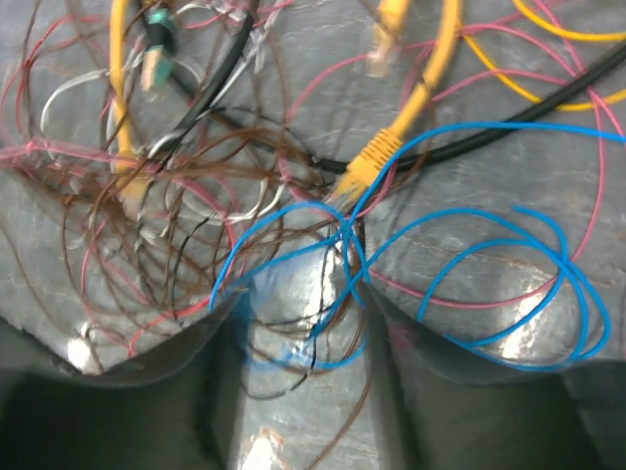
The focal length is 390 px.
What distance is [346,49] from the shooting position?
0.186 metres

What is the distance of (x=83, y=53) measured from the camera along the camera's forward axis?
0.257m

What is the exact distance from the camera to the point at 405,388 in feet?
0.269

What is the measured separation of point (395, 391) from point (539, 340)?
95 mm

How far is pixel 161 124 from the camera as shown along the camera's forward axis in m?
0.227

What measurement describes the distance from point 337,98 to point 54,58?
214 mm

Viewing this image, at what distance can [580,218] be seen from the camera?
14.9 cm

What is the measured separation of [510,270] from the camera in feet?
0.519

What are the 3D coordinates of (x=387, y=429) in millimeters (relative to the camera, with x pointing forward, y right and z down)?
(102, 20, 51)

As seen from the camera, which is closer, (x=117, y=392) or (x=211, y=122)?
(x=117, y=392)

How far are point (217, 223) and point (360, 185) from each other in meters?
0.083

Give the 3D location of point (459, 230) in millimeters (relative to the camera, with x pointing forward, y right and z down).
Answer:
(166, 62, -2)

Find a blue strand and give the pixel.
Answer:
(495,126)

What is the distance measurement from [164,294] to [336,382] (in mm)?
111

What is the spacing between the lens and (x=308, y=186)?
18.4 centimetres

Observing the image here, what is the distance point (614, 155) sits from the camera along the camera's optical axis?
0.145 m

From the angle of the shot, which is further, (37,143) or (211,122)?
(37,143)

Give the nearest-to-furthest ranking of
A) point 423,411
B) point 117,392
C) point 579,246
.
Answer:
point 117,392 → point 423,411 → point 579,246
